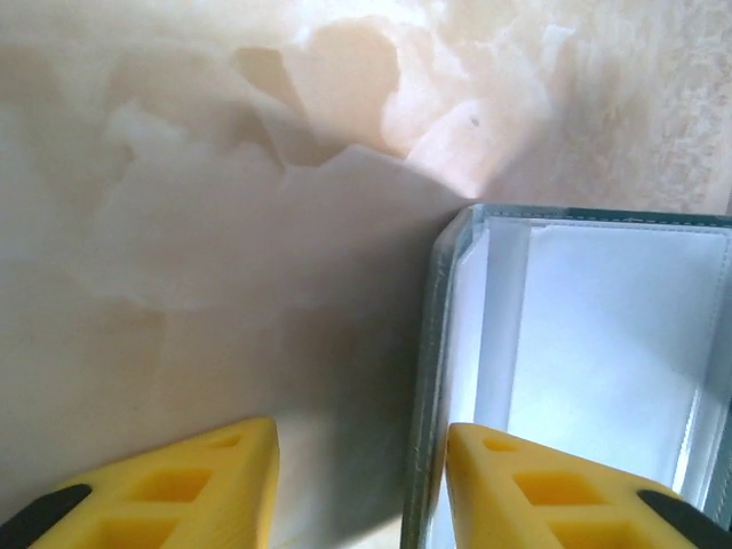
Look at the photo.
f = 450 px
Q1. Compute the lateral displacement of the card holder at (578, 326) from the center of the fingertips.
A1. 7.1 centimetres to the right to line up with the card holder at (578, 326).

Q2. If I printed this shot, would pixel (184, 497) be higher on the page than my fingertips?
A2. No.

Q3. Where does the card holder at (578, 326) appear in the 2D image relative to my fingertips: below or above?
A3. The card holder at (578, 326) appears above the fingertips in the 2D image.

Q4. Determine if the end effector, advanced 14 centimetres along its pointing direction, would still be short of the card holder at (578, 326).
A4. No

